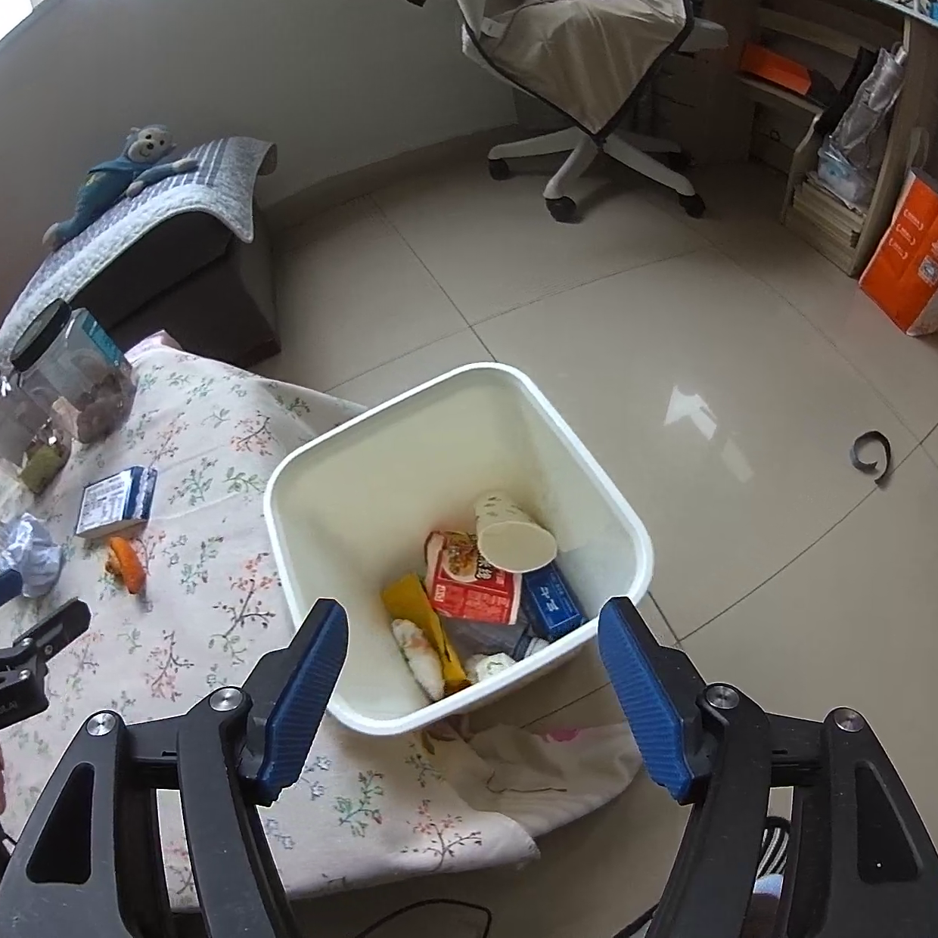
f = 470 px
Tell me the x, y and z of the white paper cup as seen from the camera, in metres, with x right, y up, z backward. 0.039, -0.054, -0.440
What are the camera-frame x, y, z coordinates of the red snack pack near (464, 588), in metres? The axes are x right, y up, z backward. -0.009, -0.098, -0.444
